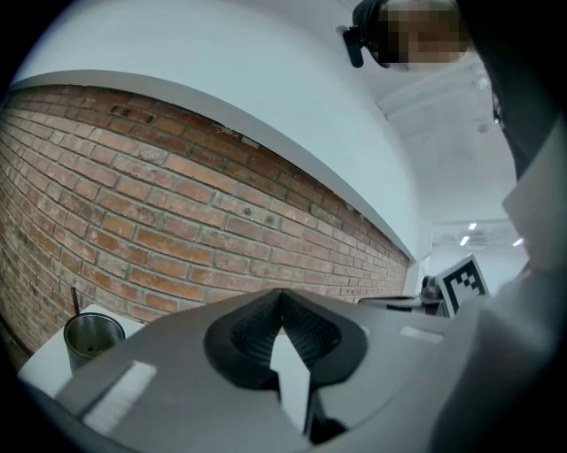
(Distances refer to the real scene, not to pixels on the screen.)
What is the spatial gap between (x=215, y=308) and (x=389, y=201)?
41.46 inches

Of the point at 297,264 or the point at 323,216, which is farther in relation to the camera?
the point at 323,216

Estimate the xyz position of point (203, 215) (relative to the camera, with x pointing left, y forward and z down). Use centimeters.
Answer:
(23.0, 35.9, -3.0)

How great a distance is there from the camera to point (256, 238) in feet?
1.45

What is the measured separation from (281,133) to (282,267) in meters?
0.45

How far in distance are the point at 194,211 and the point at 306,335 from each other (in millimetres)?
400

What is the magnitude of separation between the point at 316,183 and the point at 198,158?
0.48m

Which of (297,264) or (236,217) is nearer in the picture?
(236,217)

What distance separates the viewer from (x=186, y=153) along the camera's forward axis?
1.085ft

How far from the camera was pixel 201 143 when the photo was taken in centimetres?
35.2

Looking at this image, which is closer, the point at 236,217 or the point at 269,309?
the point at 269,309

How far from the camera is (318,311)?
0.221 feet

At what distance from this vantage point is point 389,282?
44.41 inches

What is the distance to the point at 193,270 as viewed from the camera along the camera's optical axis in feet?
1.11

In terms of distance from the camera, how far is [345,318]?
58 millimetres

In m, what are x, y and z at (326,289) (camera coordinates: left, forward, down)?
(-0.221, 0.608, 0.319)

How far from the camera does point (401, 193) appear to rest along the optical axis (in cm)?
99.0
